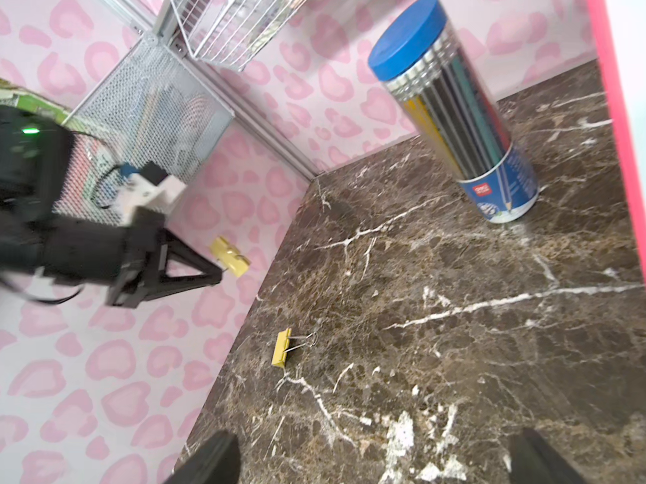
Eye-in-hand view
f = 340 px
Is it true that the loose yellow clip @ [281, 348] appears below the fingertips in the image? no
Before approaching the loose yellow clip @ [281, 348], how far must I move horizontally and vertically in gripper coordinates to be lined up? 13.6 cm left and 25.6 cm down
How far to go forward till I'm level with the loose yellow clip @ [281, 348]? 33.8 cm
